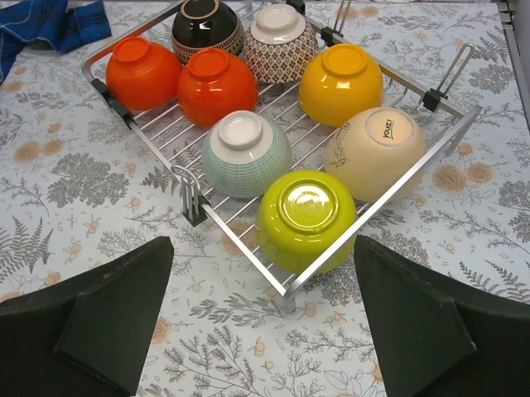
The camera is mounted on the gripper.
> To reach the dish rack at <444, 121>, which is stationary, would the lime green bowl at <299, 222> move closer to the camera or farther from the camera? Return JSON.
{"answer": "farther"}
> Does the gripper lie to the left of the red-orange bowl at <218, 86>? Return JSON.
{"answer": false}
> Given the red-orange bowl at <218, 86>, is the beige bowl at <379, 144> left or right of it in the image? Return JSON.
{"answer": "right"}
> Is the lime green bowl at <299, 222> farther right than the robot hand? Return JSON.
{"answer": true}
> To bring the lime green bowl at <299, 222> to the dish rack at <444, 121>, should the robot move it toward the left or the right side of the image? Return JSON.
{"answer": "right"}
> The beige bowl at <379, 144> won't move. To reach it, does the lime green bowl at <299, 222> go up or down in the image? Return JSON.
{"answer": "up"}
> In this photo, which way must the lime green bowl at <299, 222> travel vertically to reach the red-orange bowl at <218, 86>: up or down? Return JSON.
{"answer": "up"}
